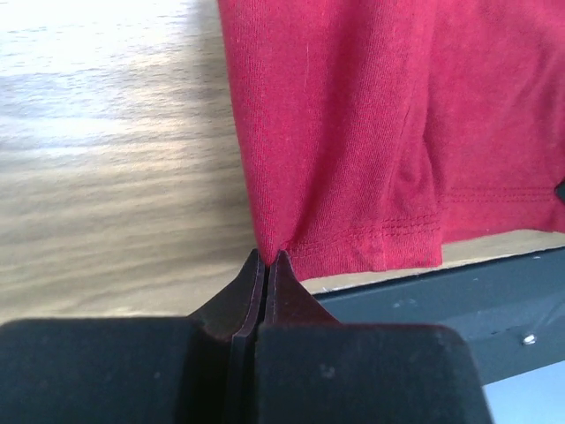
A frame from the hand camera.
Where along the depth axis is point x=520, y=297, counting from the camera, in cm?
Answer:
24.6 centimeters
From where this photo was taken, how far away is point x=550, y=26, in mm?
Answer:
155 millimeters
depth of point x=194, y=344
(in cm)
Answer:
4.0 centimeters
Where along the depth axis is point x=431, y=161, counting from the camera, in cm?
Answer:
16.6 centimeters
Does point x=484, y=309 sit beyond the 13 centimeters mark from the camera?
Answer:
Yes
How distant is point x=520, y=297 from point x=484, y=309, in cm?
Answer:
3.0 centimeters
